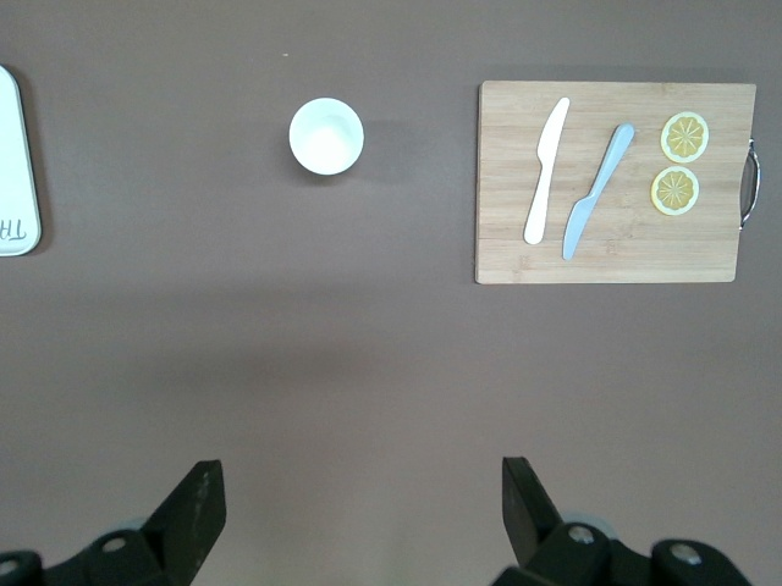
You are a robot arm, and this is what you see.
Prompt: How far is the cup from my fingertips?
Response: My estimate: 428 mm.

